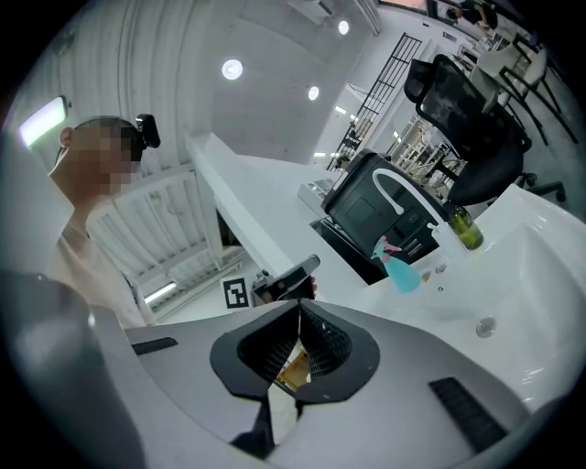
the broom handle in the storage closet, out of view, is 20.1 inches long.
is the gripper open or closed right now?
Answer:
it looks mostly closed
what depth is the faucet near 414,190 at
(Unit: mm) A rough figure will do.
Answer:
The faucet near 414,190 sits about 274mm away.
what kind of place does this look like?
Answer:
a workshop or office with a sink
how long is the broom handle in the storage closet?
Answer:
the broom handle is 20.1 inches long.
Please give distance of the spot near 366,215 from the faucet near 414,190. (Unit: mm) A rough figure will do.
Answer:
Estimated: 515mm.
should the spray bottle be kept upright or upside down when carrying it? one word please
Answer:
upright
